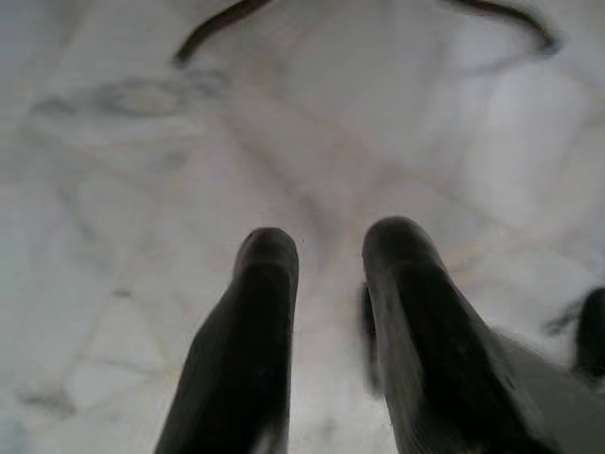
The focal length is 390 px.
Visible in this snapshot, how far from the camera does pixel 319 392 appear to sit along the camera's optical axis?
24.62 inches

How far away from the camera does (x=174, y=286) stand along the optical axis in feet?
2.20

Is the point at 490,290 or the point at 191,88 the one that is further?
the point at 191,88

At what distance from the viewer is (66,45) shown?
824 mm

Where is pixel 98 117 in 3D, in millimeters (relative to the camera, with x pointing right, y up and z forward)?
(-427, 225, 796)

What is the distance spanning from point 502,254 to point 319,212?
0.964 feet

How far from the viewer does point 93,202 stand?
2.510 feet

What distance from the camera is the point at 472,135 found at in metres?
0.61

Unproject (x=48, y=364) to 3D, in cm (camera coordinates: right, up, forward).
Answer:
(-48.4, -26.2, 72.7)

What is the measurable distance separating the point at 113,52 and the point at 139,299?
518 mm

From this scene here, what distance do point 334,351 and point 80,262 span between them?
1.676 ft

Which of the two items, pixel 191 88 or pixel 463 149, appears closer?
pixel 463 149

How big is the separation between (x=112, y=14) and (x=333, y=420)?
0.90 meters

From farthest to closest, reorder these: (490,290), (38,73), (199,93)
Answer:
(38,73) > (199,93) > (490,290)

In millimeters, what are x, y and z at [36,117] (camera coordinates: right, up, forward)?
(-572, 231, 819)

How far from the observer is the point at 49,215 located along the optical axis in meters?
0.78

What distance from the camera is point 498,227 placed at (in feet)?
1.97

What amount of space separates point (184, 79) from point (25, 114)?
0.38 m

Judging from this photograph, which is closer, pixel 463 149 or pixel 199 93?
pixel 463 149

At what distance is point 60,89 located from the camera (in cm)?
81.8

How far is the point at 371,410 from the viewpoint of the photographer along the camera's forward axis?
0.61 meters

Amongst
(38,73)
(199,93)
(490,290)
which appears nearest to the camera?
(490,290)

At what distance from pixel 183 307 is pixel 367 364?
0.32 meters
